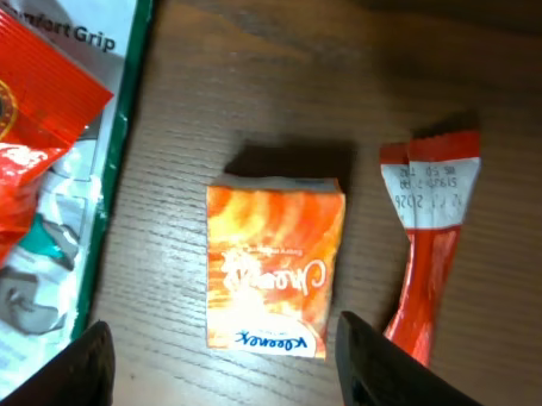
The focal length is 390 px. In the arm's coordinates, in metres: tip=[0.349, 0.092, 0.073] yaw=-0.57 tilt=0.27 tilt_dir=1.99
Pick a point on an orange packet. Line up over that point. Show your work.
Orange packet: pixel (275, 216)
Where the gripper would land: (250, 259)
Gap right in the picture ≈ 0.008 m
Gap up in the picture ≈ 0.017 m
Picture right, in the arm's axes = (cos(yaw), sin(yaw)) = (cos(-0.57), sin(-0.57)) = (0.842, -0.540)
Picture up, in the arm's axes = (-sin(yaw), cos(yaw)) = (0.540, 0.842)
Move = gap right * picture right + gap up * picture up = 0.008 * (0.842, -0.540) + 0.017 * (0.540, 0.842) = (0.016, 0.010) m
Goal = tip + move = (0.349, 0.092) + (0.016, 0.010) = (0.365, 0.102) m
Length of the move = sqrt(0.016^2 + 0.010^2) = 0.019 m
Already lined up (within 0.02 m)? 0.019 < 0.02, so yes
